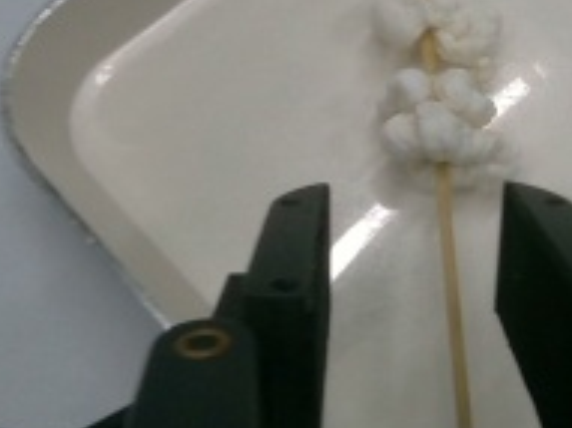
* **spatial distance the skewer at pixel (x=441, y=169) to point (x=333, y=381):** 5.3 centimetres.
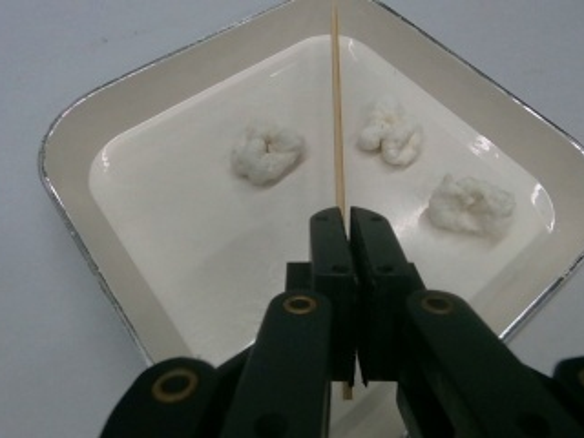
* **spatial distance point (x=522, y=112) to the shallow white square tray at pixel (x=73, y=183):** 16.2 centimetres.
